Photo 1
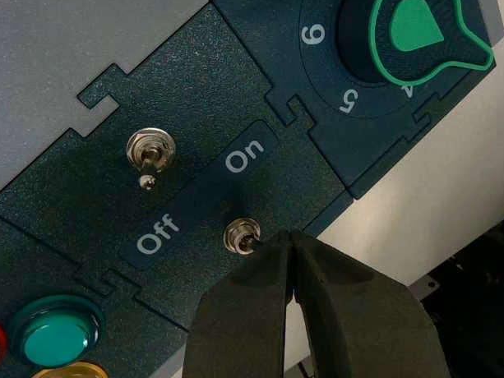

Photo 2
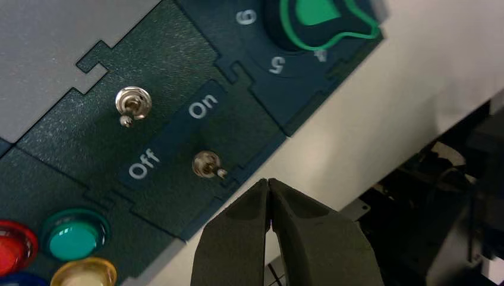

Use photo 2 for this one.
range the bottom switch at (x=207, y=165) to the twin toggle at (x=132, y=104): 5 cm
